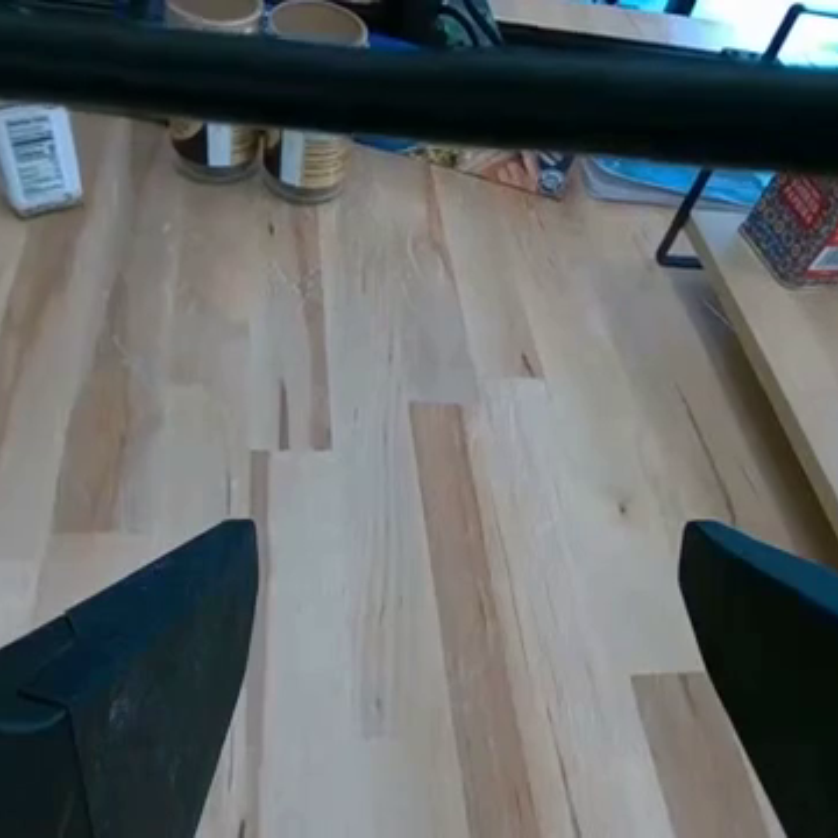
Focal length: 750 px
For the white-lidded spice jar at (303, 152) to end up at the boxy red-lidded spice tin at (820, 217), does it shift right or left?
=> right
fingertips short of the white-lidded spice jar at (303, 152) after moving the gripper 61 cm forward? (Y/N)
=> N
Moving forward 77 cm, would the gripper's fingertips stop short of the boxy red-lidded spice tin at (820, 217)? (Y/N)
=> N
